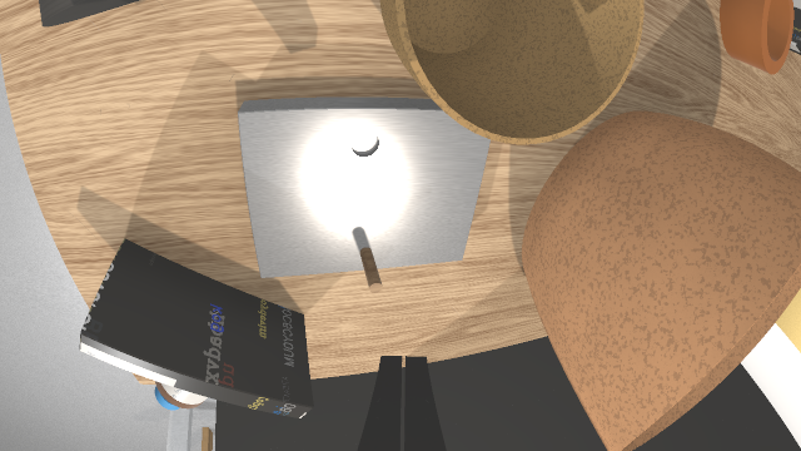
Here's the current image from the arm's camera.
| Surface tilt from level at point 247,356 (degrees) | 90° |
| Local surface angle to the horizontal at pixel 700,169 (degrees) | 85° |
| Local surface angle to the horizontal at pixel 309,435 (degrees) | 90° |
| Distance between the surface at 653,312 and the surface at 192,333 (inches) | 9.9 inches |
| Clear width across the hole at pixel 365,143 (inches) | 0.6 inches |
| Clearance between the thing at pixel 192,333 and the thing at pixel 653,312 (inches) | 6.6 inches |
